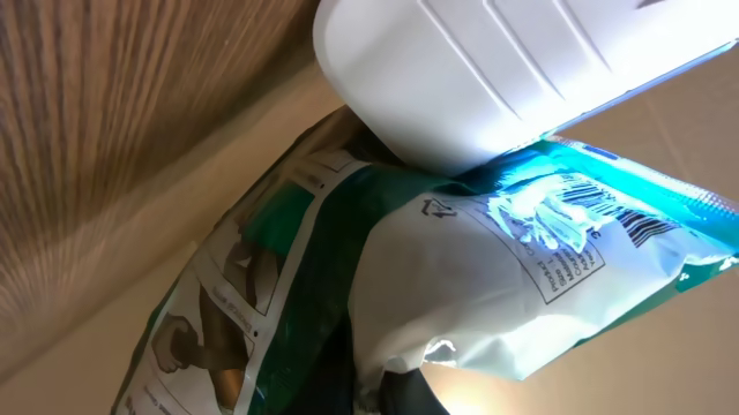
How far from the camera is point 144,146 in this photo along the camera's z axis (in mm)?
103

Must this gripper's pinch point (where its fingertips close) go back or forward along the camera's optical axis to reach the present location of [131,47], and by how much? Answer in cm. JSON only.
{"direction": "back", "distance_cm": 3.4}

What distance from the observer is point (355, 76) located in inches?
3.64

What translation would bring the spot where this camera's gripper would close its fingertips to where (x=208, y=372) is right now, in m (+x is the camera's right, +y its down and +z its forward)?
(-0.047, 0.015, 0.017)

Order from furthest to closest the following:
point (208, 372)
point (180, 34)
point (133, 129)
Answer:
point (208, 372)
point (133, 129)
point (180, 34)

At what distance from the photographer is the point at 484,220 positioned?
0.10 meters

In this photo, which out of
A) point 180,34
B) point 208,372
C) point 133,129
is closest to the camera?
point 180,34

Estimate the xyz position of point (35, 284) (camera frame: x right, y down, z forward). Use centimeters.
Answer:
(-13.5, 3.2, 15.1)

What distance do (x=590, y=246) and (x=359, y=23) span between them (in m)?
0.08

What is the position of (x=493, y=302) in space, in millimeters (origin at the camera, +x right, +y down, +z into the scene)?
(29, 22, 85)

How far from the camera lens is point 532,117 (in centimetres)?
9.0

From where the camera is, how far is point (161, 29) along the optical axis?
0.06 meters

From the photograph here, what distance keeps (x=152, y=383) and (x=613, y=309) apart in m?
0.14

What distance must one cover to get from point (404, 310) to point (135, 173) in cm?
9.4

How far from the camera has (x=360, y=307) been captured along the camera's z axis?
86 millimetres

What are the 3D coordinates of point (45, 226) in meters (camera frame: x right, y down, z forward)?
(-0.089, 0.006, 0.103)

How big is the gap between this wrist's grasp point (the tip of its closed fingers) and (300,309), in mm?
19

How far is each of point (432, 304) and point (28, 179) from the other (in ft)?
0.29

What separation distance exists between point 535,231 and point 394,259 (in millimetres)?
39

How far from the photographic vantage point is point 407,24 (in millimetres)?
84

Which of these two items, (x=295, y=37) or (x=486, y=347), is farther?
(x=295, y=37)

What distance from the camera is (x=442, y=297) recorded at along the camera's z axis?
84 mm

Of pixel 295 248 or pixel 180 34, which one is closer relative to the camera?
pixel 180 34

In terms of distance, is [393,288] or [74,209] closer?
[393,288]

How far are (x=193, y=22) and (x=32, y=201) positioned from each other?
0.06 m

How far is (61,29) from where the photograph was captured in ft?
0.15

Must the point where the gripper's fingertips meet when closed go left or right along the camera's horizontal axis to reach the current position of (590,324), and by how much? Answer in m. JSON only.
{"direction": "right", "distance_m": 0.055}
